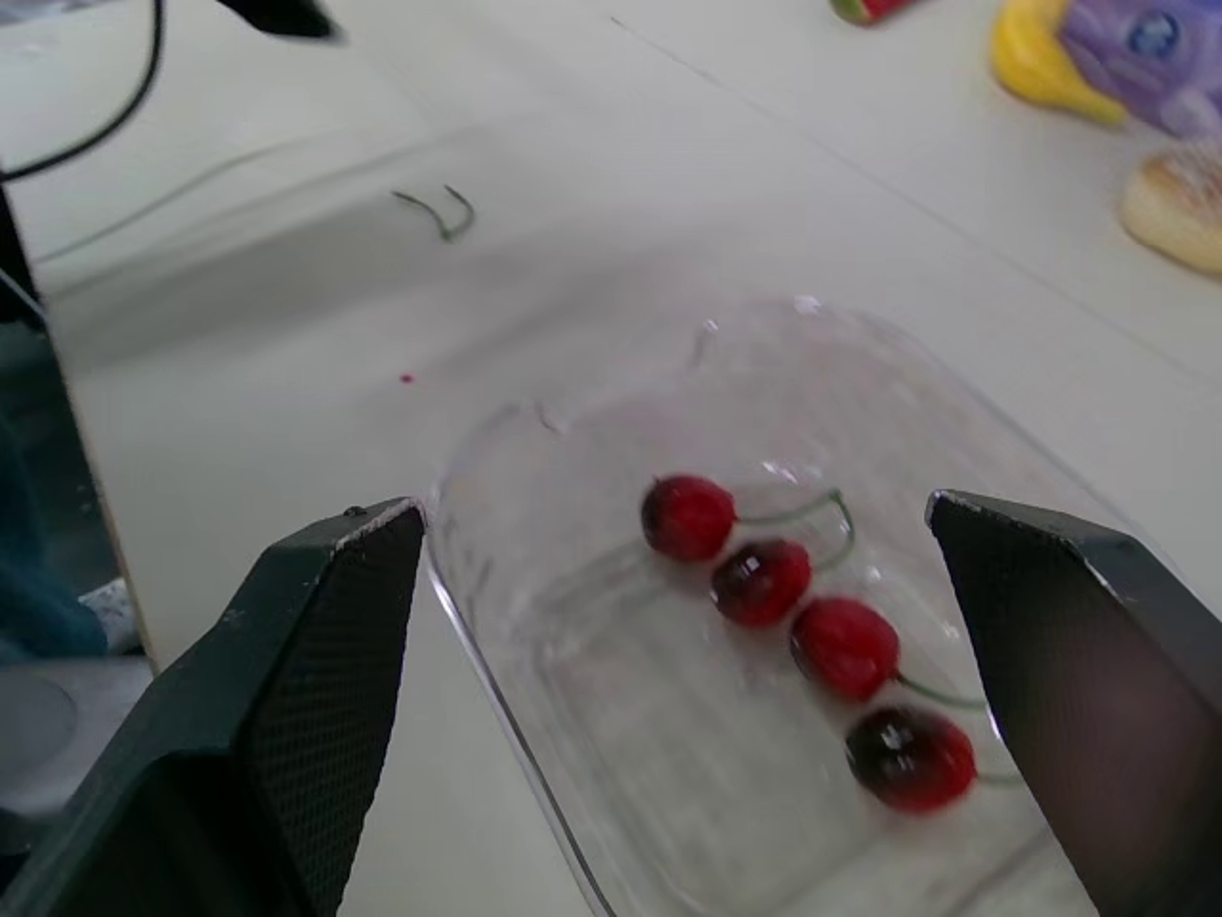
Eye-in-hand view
To grasp the cherries at <764, 581>, the gripper must open about 1.2 inches.
The loose stem at <438, 209> and the cherries at <764, 581> sit about 10.8 inches from each other.
The loose stem at <438, 209> is at a depth of 15.5 inches.
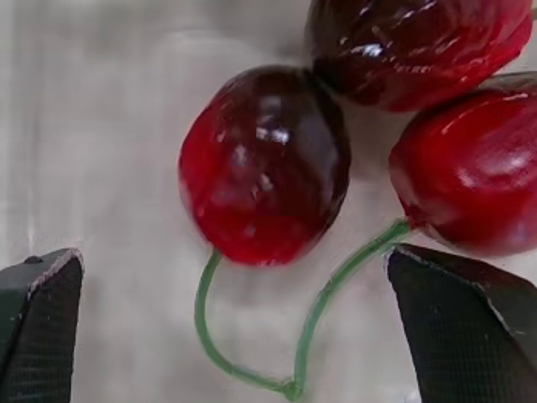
The cherries at <267, 162> is at a depth of 3.6 inches.
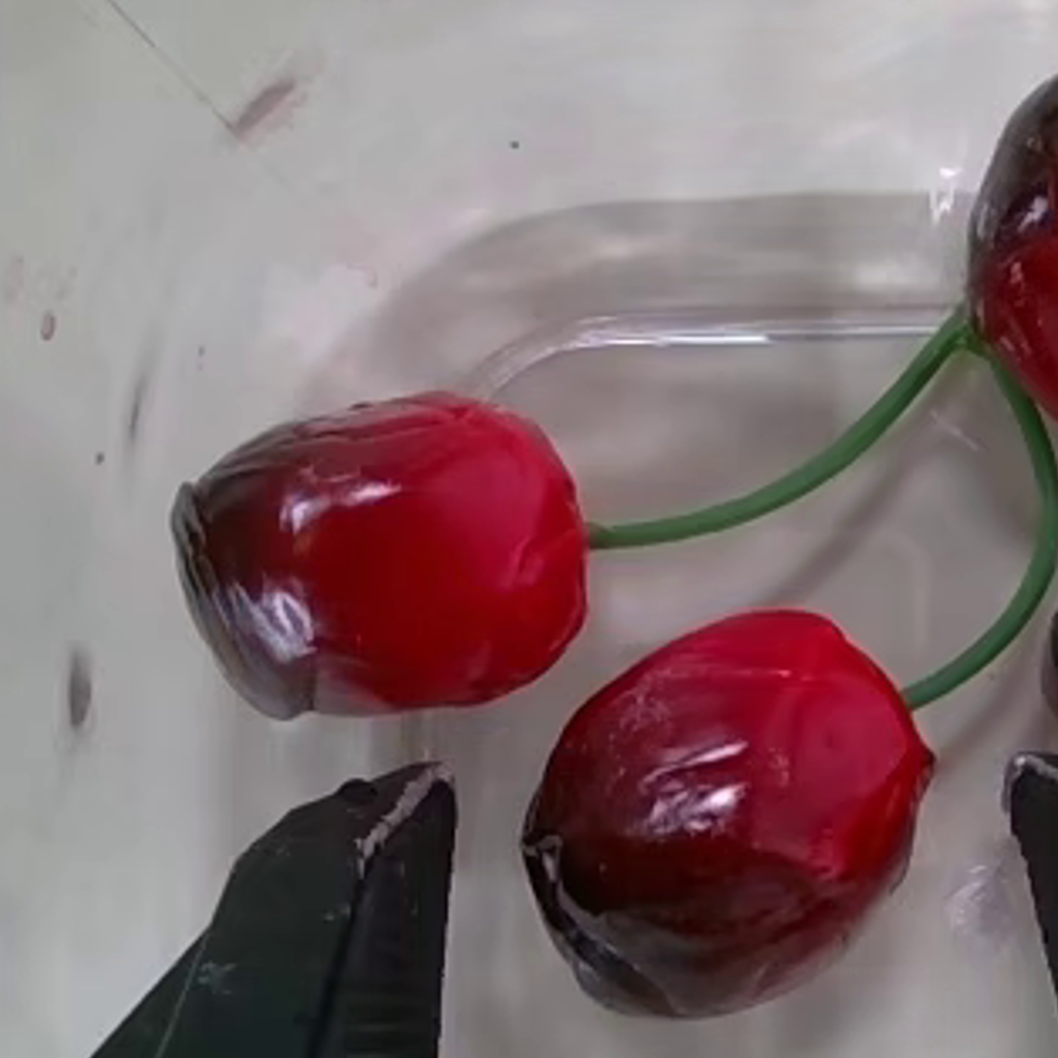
The dark red cherry at <702, 847> is at a depth of 3.5 inches.
